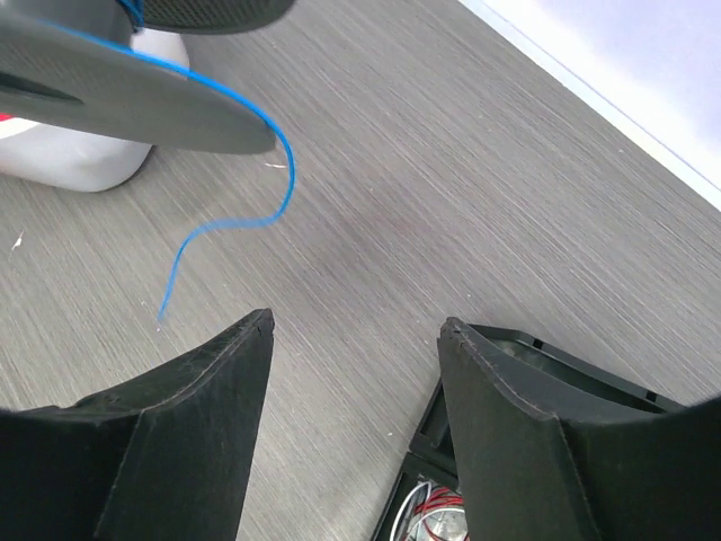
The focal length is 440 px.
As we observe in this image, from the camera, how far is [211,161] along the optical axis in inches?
19.78

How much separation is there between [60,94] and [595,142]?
0.514 metres

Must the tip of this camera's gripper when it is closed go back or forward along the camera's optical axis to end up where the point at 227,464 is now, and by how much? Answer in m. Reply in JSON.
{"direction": "back", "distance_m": 0.048}

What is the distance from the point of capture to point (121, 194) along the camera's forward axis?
1.616 feet

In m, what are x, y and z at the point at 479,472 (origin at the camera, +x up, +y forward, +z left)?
(-0.046, 0.100, -0.027)

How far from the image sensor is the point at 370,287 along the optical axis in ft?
1.465

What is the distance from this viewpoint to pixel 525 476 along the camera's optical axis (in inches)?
2.85

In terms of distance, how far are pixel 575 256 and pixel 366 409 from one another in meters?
0.261

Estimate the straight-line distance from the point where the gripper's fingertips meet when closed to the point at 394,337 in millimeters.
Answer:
286

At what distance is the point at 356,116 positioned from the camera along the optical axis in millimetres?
515

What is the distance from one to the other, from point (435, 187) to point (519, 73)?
189 millimetres

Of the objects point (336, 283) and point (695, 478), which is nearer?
point (695, 478)

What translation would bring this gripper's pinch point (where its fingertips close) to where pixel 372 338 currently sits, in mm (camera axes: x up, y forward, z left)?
(-49, 280, -13)

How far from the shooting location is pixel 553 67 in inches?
20.85

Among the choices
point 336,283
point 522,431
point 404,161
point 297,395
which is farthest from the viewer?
point 404,161

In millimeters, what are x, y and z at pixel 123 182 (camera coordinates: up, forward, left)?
(100, 497, 271)

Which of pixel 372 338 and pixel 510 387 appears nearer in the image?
pixel 510 387

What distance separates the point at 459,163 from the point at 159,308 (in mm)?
353

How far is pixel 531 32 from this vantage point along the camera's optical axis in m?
0.545

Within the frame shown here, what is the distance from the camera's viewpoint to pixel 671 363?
0.411m

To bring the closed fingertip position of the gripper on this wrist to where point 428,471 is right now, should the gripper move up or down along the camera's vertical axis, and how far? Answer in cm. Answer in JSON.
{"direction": "down", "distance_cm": 13.7}

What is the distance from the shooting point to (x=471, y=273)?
447 millimetres

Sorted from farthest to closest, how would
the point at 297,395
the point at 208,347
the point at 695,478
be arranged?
1. the point at 297,395
2. the point at 208,347
3. the point at 695,478

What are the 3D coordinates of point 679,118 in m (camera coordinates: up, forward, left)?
(0.165, 0.475, -0.346)

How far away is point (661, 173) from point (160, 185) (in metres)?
0.555

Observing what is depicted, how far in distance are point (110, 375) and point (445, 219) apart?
371 mm

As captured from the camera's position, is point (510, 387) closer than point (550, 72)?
Yes
